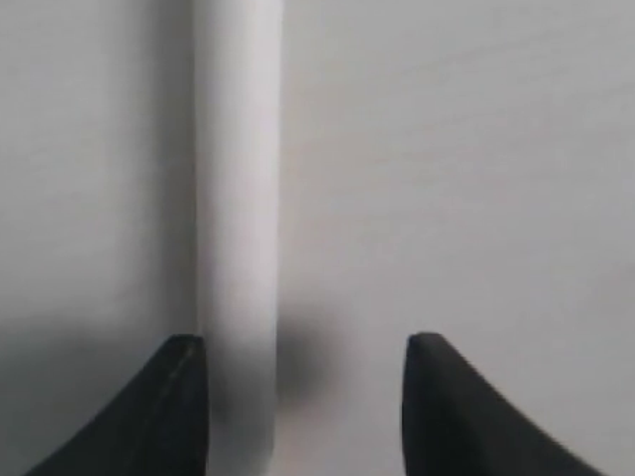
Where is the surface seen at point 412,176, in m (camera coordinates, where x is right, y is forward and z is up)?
(0.018, 0.129, 0.011)

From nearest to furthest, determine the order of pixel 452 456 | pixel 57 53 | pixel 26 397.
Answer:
pixel 452 456 → pixel 57 53 → pixel 26 397

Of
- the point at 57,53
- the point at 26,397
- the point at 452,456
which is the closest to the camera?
the point at 452,456

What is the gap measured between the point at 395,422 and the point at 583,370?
3.9 cm

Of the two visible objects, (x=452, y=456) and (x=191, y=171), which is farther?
(x=191, y=171)

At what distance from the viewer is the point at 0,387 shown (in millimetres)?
140

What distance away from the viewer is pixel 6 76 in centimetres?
12.0

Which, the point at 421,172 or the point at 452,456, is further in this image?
the point at 421,172

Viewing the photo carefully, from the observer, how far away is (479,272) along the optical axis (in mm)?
136

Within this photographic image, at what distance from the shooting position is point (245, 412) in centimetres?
12.8

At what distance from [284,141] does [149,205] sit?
0.028 metres

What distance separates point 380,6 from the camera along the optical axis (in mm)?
119

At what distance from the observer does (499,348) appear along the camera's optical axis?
142 mm

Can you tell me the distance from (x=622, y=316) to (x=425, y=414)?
0.058 meters

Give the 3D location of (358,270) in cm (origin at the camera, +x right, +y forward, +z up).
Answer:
(0.8, 13.5, -0.6)

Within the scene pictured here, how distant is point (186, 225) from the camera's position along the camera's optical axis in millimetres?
131

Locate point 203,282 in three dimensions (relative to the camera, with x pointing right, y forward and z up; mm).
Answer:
(-20, 123, -8)

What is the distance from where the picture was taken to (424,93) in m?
0.125

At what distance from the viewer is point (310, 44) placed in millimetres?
121

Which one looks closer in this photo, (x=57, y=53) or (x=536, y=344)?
(x=57, y=53)

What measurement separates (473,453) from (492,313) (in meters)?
0.059

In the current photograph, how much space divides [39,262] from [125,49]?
0.143ft
